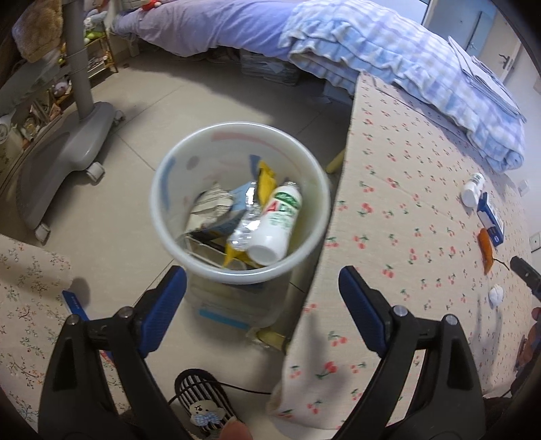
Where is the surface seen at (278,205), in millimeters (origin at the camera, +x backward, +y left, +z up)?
(-217, -17, 8)

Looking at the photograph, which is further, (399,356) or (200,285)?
(200,285)

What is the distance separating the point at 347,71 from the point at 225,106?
18.64 inches

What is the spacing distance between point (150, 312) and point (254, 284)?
0.931 ft

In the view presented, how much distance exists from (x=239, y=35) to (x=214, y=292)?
75.9 cm

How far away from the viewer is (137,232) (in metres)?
0.48

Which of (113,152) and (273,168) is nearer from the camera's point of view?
(273,168)

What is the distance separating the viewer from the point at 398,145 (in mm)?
250

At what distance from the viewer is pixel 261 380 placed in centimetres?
35.9

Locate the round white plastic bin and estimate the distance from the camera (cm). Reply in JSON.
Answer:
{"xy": [314, 189], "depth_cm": 22.6}

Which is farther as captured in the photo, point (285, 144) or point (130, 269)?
point (130, 269)

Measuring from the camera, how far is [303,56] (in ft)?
1.41

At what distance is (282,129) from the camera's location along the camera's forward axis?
2.211 feet

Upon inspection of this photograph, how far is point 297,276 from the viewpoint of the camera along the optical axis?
46.8 cm

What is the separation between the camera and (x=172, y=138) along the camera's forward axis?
0.63 metres

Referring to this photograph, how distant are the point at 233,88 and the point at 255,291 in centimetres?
80.6

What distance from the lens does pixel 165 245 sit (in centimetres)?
16.9

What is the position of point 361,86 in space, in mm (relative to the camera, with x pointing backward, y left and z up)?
(-315, -191, 245)
